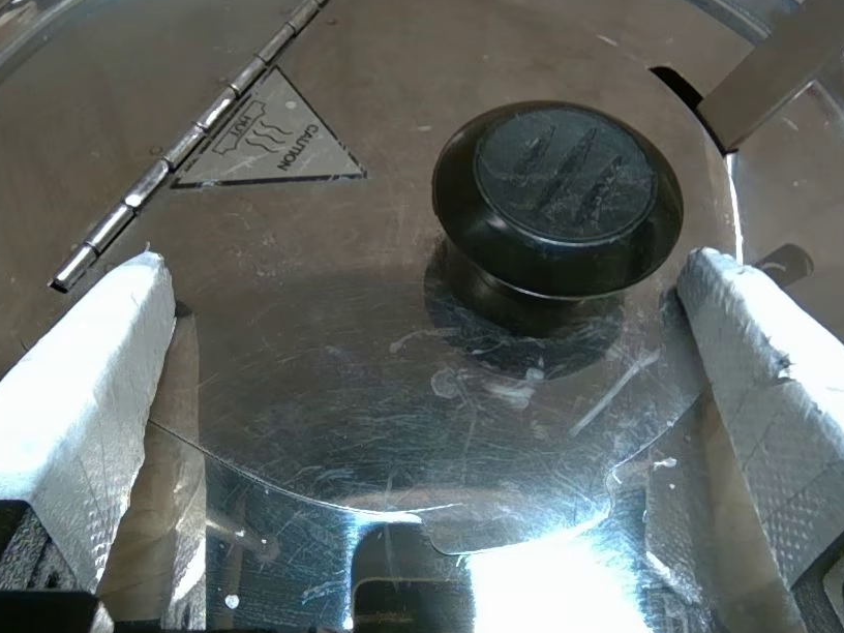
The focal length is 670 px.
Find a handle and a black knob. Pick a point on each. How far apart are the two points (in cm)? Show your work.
Handle: at (813, 34), depth ~ 13.8 cm
Black knob: at (558, 193), depth ~ 11.5 cm
Difference in the image plane ~ 7.1 cm
Depth difference = 13.8 - 11.5 = 2.3 cm
Total distance = sqrt(difference in the image plane**2 + depth difference**2) = sqrt(7.1**2 + 2.3**2) = 7.5 cm
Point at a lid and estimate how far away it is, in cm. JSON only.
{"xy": [348, 387], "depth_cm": 12.3}
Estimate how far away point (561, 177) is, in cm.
11.7
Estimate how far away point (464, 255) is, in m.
0.12
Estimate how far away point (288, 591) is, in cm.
10.7
